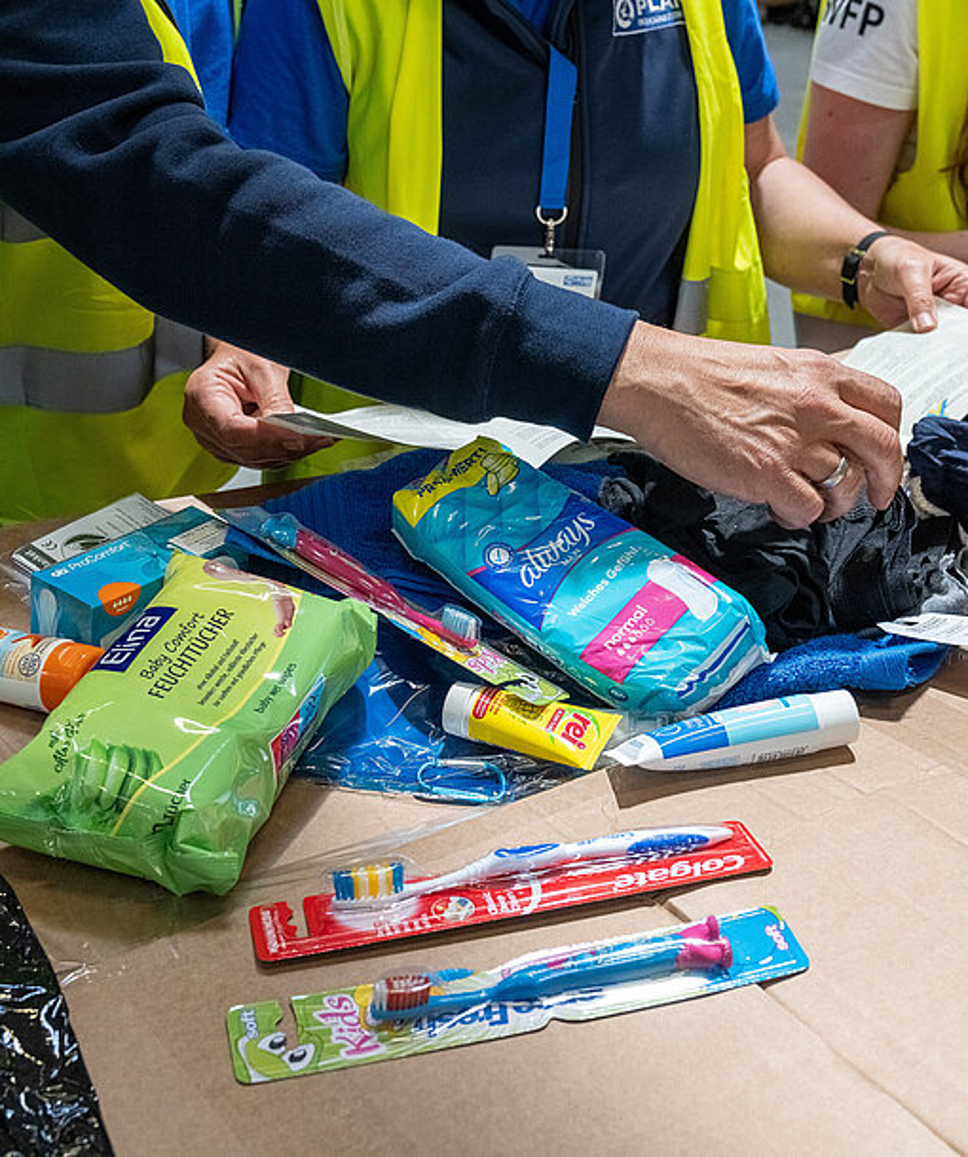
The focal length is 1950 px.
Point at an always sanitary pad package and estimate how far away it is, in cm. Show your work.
Pixel: (579, 583)
Edge pixels: (412, 484), (739, 678)
Size in the image = sqrt((739 - 412)^2 + (678 - 484)^2) = 380 px
True size ≈ 22.8 cm
Depth = focal length * true size / size in the image = 1950 * 22.8 / 380 = 117.0 cm
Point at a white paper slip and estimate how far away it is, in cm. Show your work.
Pixel: (433, 429)
Edge pixels: (266, 418), (627, 440)
Size in the image = sqrt((627 - 266)^2 + (440 - 418)^2) = 362 px
True size ≈ 25.4 cm
Depth = focal length * true size / size in the image = 1950 * 25.4 / 362 = 136.8 cm
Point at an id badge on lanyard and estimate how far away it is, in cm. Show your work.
Pixel: (557, 194)
Edge pixels: (553, 46), (560, 287)
Size in the image = sqrt((560 - 553)^2 + (287 - 46)^2) = 241 px
True size ≈ 19.2 cm
Depth = focal length * true size / size in the image = 1950 * 19.2 / 241 = 155.4 cm
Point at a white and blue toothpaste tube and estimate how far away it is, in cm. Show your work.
Pixel: (744, 734)
Edge pixels: (600, 763), (858, 716)
Size in the image = sqrt((858 - 600)^2 + (763 - 716)^2) = 262 px
True size ≈ 15.2 cm
Depth = focal length * true size / size in the image = 1950 * 15.2 / 262 = 113.1 cm
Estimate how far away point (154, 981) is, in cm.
99.2
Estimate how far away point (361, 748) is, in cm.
114.0
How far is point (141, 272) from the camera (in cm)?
117.5
